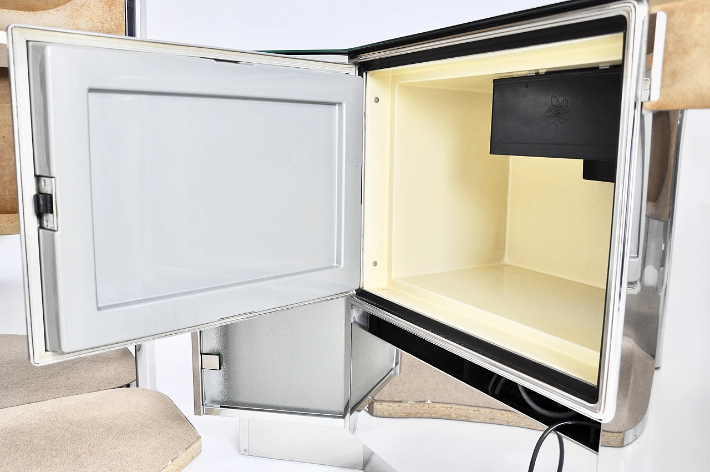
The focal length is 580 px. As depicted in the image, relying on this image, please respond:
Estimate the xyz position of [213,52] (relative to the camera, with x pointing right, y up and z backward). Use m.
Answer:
(-0.25, 0.32, -1.02)

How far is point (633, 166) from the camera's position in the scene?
0.77 metres

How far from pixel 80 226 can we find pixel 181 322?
260 millimetres

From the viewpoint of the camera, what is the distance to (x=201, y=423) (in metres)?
2.05

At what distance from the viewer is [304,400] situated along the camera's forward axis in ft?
5.31

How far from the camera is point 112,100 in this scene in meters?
0.91

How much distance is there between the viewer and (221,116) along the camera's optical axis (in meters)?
1.05

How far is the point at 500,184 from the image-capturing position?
1667mm

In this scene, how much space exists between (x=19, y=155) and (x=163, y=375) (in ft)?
5.36

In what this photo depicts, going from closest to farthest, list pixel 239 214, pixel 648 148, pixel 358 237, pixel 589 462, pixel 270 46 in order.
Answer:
pixel 648 148 < pixel 589 462 < pixel 239 214 < pixel 358 237 < pixel 270 46

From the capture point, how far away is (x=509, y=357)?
1.01 m

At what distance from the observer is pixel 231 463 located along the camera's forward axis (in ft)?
5.87

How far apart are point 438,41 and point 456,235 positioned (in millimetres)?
628

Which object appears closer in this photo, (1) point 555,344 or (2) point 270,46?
(1) point 555,344

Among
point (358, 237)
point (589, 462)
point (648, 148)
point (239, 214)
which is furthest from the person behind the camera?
point (358, 237)

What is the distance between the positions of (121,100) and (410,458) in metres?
1.02

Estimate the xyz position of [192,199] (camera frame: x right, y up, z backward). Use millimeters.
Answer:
(-293, 66, -1042)

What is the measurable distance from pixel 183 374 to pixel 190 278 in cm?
142

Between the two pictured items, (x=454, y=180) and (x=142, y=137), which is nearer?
(x=142, y=137)

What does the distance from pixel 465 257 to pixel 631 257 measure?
828 mm

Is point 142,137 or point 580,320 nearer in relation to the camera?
point 142,137

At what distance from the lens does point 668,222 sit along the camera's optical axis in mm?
823

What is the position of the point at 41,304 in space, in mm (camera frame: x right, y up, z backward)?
(-490, -107, -904)
